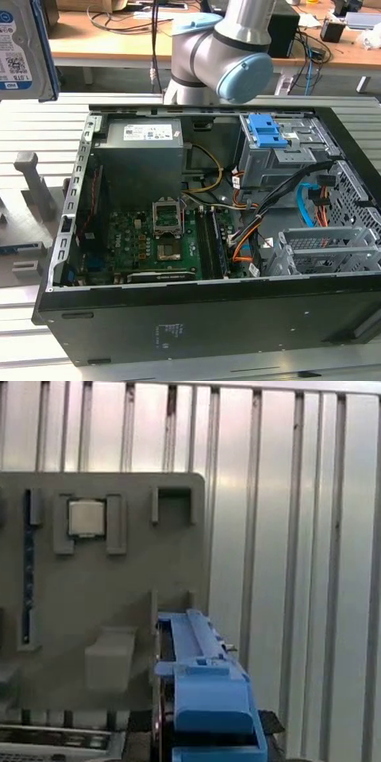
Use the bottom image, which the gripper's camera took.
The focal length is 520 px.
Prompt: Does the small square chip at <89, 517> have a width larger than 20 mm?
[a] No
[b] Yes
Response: b

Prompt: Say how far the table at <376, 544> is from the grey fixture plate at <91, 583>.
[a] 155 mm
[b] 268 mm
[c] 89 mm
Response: b

